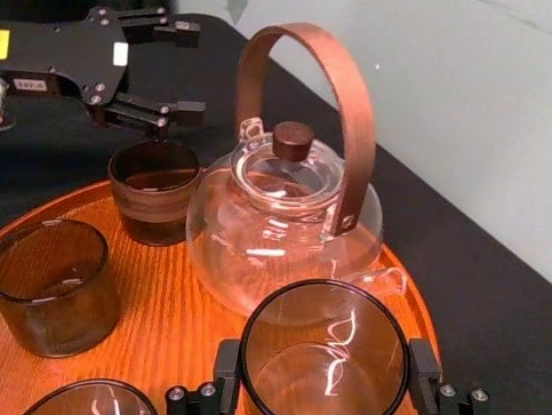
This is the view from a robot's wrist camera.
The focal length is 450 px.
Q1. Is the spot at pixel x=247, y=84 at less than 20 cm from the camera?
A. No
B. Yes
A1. A.

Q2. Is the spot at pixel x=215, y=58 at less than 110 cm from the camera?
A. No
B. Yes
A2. B.

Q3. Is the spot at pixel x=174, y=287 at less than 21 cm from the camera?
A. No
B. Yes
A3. A.

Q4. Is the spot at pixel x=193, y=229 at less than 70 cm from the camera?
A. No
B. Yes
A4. B.

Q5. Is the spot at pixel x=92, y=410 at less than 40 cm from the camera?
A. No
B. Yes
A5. B.

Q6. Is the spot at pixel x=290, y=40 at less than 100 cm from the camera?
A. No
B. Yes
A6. B.

